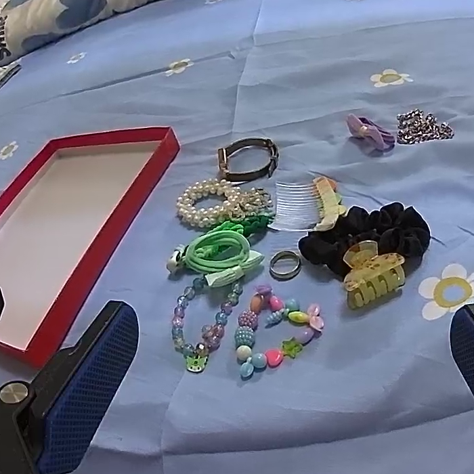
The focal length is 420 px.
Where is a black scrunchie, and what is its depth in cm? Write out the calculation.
Pixel: (401, 231)
Opposite edges: (300, 251), (427, 225)
Size in the image = sqrt((427 - 300)^2 + (251 - 225)^2) = 130 px
Actual size ≈ 9.3 cm
Depth = focal length * actual size / size in the image = 420 * 9.3 / 130 = 30.0 cm
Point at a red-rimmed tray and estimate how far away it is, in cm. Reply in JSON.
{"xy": [43, 243], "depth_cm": 37.6}
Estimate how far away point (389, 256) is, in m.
0.26
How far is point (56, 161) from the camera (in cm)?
49.3
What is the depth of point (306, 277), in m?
0.29
